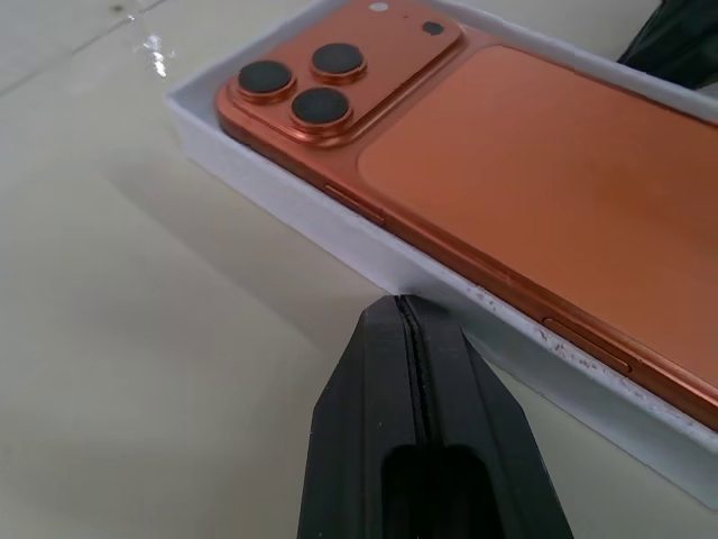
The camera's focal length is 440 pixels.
Operator: Of the two, pixel x=214, y=93 and pixel x=171, y=361, which is closest to the camera? Tell me briefly.
Robot: In the depth comparison of pixel x=214, y=93 and pixel x=171, y=361, the closer one is pixel x=171, y=361.
Operator: How distant is pixel x=651, y=143 from pixel x=214, y=93? Tell me briefly.
Robot: From pixel x=214, y=93 to pixel x=651, y=143 it is 10.9 cm.
Operator: Report the depth value at pixel x=237, y=374. Tell me briefly.
Robot: Along the camera's viewing axis, pixel x=237, y=374 is 9.2 cm out.
Operator: Which has the lower depth value, pixel x=229, y=398 or pixel x=668, y=58? Tell me briefly.
Robot: Of pixel x=229, y=398 and pixel x=668, y=58, the lower depth value goes to pixel x=229, y=398.
Operator: How much farther away does pixel x=651, y=143 sit than pixel x=215, y=484? Tell me briefly.
Robot: Along the optical axis, pixel x=651, y=143 is offset behind pixel x=215, y=484 by 2.2 cm.
